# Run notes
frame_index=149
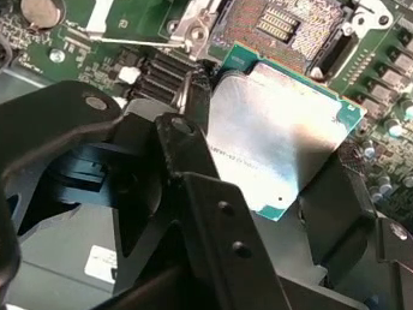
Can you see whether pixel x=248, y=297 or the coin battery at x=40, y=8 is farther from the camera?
coin battery at x=40, y=8
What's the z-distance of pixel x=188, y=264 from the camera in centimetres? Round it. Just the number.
8
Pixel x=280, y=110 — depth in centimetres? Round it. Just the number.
14
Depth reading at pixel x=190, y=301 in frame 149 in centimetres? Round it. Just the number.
8
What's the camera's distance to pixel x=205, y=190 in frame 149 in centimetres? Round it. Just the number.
9
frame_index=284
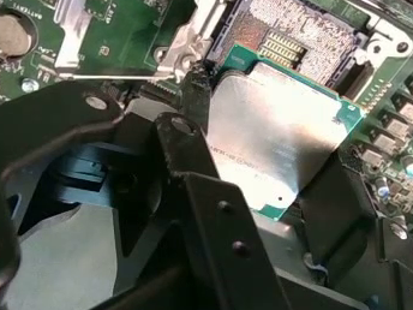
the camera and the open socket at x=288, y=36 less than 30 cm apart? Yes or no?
Yes.
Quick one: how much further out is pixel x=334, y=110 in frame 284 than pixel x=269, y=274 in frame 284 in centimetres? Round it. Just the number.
6
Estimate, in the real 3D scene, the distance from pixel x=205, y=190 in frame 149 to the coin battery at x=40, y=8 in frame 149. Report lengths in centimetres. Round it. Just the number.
20
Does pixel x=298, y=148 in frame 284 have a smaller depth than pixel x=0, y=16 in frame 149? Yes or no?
Yes.
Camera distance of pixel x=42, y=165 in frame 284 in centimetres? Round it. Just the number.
9
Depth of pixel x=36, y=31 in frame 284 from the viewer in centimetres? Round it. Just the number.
22
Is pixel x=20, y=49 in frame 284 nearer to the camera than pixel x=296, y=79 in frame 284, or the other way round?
pixel x=296, y=79 in frame 284
